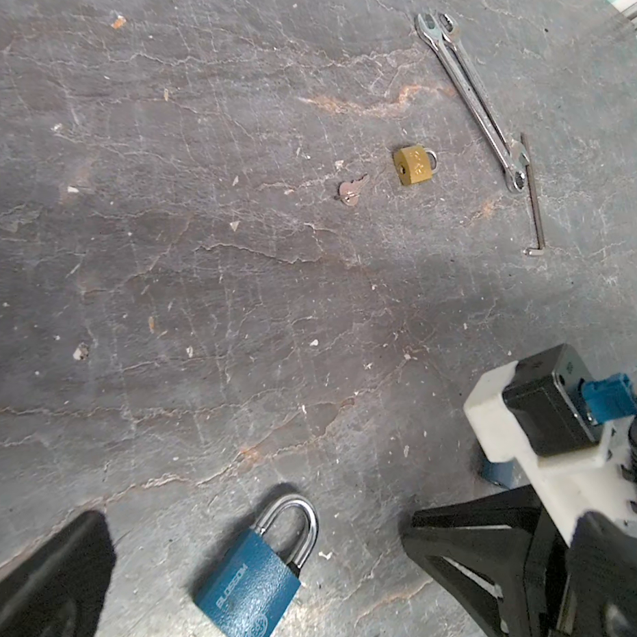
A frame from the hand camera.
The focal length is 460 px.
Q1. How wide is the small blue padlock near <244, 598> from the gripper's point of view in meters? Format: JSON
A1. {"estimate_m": 0.037}

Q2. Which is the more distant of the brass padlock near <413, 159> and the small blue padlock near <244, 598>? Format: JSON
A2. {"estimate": "brass padlock"}

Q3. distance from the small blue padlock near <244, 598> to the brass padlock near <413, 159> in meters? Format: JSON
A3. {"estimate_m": 0.264}

